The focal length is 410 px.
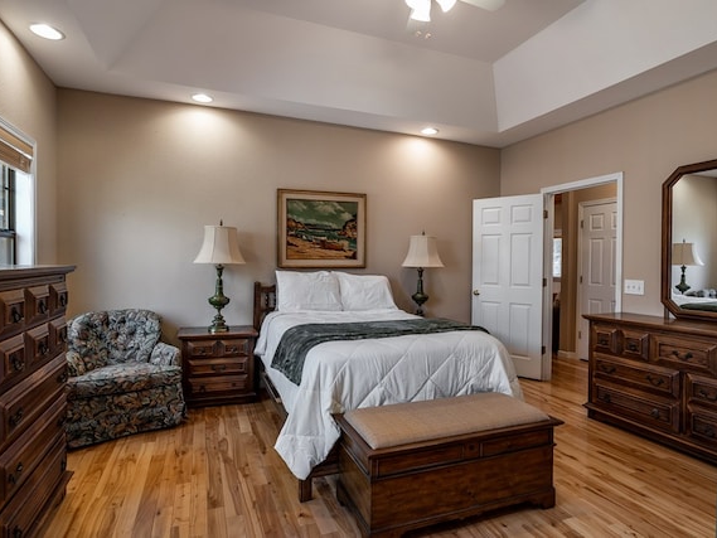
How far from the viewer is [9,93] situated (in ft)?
8.55

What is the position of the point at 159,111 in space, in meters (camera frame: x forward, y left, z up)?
(3.80, 1.86, 1.47)

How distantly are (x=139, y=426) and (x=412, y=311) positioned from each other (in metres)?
2.97

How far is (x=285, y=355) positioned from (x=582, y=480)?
1.98m

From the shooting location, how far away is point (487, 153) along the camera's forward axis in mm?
5226

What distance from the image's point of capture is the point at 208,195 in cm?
397

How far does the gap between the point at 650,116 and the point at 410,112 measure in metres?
2.09

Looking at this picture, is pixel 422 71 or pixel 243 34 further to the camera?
pixel 422 71

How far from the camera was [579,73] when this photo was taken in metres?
3.50

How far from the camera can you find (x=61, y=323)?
6.76ft

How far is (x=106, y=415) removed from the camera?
2.85 m

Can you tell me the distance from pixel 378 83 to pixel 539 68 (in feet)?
4.92

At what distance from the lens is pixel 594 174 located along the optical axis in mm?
4023

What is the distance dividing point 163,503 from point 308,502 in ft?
2.53

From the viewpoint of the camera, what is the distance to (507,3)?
3.17 meters

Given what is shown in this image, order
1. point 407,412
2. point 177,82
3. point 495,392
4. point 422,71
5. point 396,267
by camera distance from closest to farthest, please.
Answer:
point 407,412 → point 495,392 → point 177,82 → point 422,71 → point 396,267

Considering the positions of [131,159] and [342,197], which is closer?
[131,159]

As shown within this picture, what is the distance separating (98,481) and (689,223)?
14.8 feet

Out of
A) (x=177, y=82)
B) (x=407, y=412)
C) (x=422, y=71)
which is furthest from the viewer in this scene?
(x=422, y=71)

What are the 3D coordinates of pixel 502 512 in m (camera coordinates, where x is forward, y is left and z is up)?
(2.13, -0.75, -1.27)

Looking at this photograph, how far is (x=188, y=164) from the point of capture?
12.8 feet

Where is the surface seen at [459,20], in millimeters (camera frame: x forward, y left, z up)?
(3416, -845, 2082)
